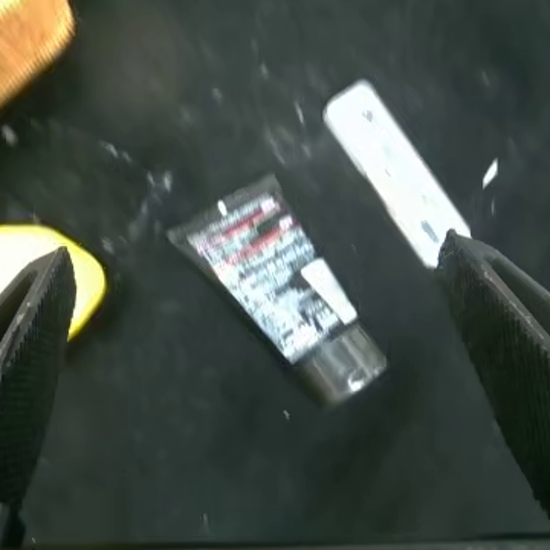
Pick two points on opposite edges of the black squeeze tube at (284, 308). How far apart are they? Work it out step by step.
Actual span: about 13.2 cm
Edges: (218, 201), (341, 400)
Apparent span = sqrt((341 - 218)^2 + (400 - 201)^2) = 234 px
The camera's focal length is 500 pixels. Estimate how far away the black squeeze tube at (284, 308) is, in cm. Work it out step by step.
Depth = focal length * actual span / apparent span = 500 * 13.2 / 234 = 28.2 cm
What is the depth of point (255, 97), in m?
0.32
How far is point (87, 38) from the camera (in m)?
0.29
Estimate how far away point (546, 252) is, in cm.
35.4
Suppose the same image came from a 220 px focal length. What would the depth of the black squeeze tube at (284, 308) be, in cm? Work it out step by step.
Depth = focal length * actual span / apparent span = 220 * 13.2 / 234 = 12.4 cm
